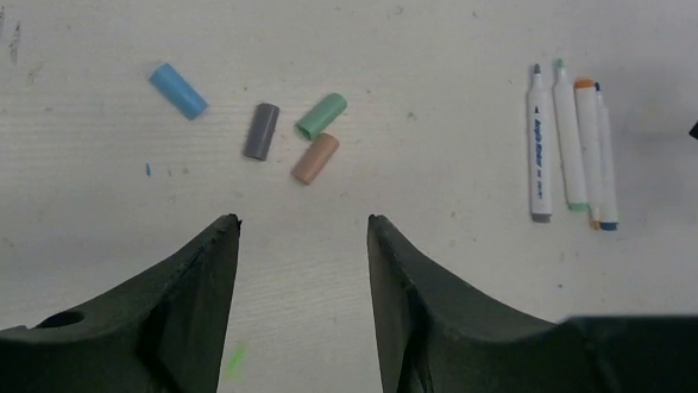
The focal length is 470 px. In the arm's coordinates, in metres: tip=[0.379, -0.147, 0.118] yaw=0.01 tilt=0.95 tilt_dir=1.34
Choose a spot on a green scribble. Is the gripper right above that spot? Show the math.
Green scribble: at (234, 362)
Spot straight below the gripper: (245, 203)
Gap right in the picture ≈ -0.005 m
Gap up in the picture ≈ -0.085 m
Picture right, in the arm's axes = (cos(yaw), sin(yaw)) = (cos(0.01), sin(0.01)) = (1.000, 0.010)
Picture up, in the arm's axes = (-sin(yaw), cos(yaw)) = (-0.010, 1.000)
Move = gap right * picture right + gap up * picture up = -0.005 * (1.000, 0.010) + (-0.085) * (-0.010, 1.000) = (-0.004, -0.085) m
Target = tip + move = (0.379, -0.147) + (-0.004, -0.085) = (0.375, -0.232) m
Distance to move = sqrt((-0.004)^2 + (-0.085)^2) = 0.085 m
Lined up (within 0.02 m)? 0.085 >= 0.02, so no
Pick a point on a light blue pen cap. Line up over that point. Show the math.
Light blue pen cap: at (171, 85)
Spot straight below the gripper: (245, 203)
Gap right in the picture ≈ -0.040 m
Gap up in the picture ≈ 0.060 m
Picture right, in the arm's axes = (cos(yaw), sin(yaw)) = (cos(0.01), sin(0.01)) = (1.000, 0.010)
Picture up, in the arm's axes = (-sin(yaw), cos(yaw)) = (-0.010, 1.000)
Move = gap right * picture right + gap up * picture up = -0.040 * (1.000, 0.010) + 0.060 * (-0.010, 1.000) = (-0.041, 0.060) m
Target = tip + move = (0.379, -0.147) + (-0.041, 0.060) = (0.338, -0.087) m
Distance to move = sqrt((-0.041)^2 + 0.060^2) = 0.073 m
Lined up before the move (within 0.02 m)? 0.073 >= 0.02, so no
